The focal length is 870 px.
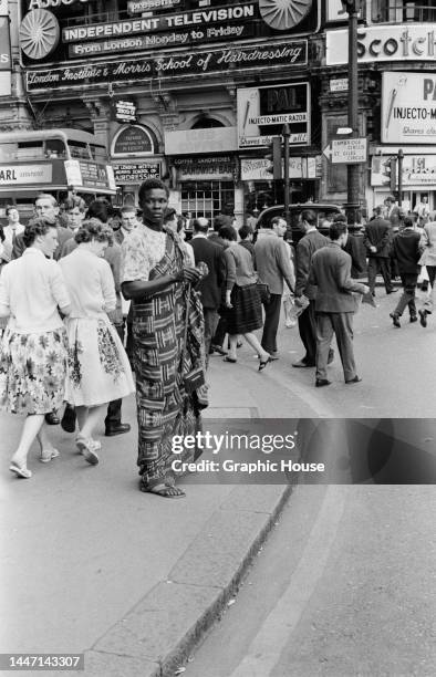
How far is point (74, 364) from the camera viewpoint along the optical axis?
617 centimetres

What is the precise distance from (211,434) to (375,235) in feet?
37.7

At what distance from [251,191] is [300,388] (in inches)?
895

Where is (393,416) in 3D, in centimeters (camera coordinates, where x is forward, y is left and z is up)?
(758, -154, -68)

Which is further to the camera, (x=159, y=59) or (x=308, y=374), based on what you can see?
(x=159, y=59)

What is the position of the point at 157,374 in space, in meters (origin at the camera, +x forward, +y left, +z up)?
(5.32, 0.37, -0.22)

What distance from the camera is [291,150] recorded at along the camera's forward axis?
30.6 metres

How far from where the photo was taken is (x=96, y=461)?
20.0 ft

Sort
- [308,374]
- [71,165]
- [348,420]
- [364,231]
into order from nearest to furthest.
1. [348,420]
2. [308,374]
3. [364,231]
4. [71,165]

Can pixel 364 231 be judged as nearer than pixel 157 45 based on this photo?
Yes

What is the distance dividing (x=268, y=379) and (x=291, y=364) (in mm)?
1157

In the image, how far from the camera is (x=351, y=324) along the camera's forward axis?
9.25m

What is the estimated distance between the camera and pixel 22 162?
2595 cm

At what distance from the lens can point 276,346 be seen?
11320 millimetres

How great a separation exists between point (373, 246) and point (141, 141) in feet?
58.7

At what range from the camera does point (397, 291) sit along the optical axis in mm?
18406

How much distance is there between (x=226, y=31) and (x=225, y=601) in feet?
95.5

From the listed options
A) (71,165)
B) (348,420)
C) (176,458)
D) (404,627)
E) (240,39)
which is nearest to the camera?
(404,627)

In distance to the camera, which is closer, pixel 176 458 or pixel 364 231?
pixel 176 458

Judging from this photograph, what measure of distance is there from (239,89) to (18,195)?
30.8 ft

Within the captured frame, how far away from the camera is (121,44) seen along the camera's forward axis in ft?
107

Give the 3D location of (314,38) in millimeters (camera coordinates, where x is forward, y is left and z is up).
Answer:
(29359, -3284, 10189)

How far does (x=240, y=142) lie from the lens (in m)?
30.9
